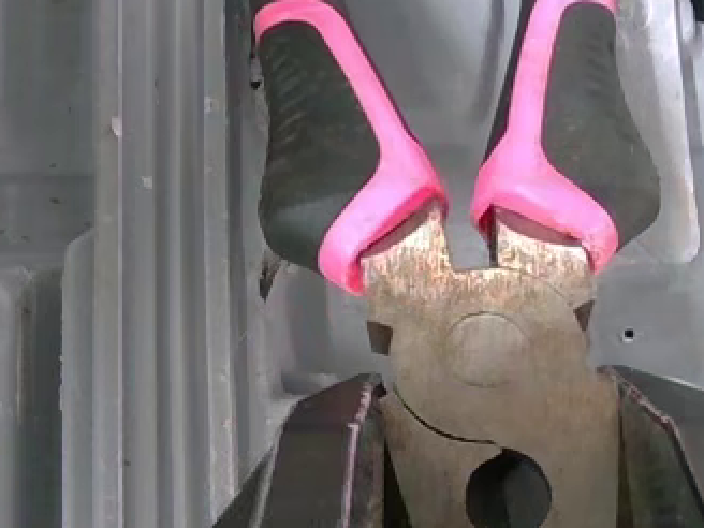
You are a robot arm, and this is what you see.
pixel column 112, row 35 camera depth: 13.1 cm
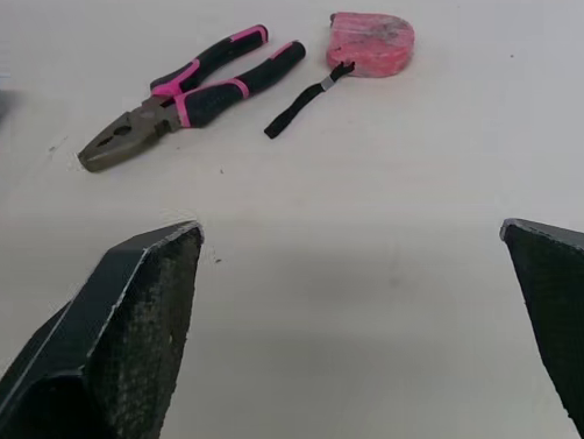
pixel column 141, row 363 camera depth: 7.0 cm
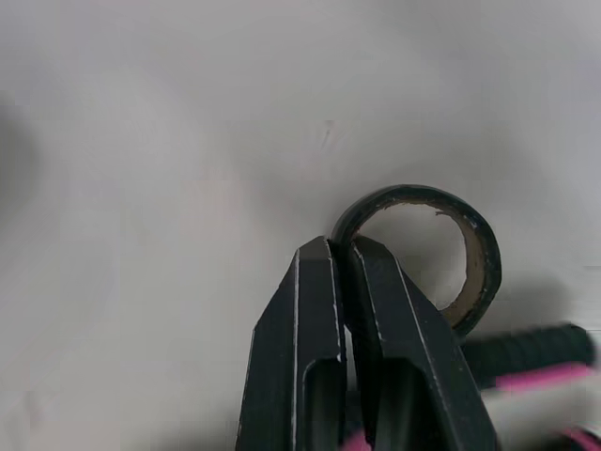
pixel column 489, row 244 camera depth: 9.4 cm
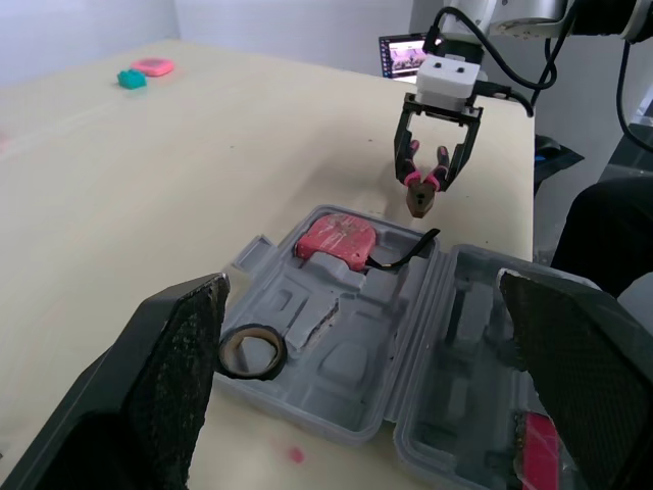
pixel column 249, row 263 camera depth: 31.9 cm
